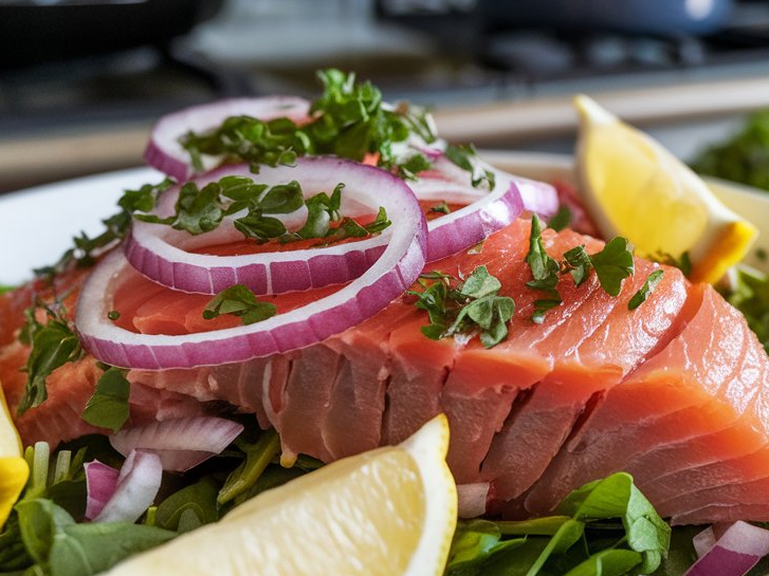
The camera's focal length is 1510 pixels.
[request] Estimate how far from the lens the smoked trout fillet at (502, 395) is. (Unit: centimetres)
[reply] 27.8 cm.
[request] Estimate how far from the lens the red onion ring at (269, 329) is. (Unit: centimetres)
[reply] 27.2 cm.
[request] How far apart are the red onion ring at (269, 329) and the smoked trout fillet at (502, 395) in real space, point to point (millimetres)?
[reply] 44 mm.
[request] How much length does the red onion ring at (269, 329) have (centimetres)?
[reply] 6.4 cm.
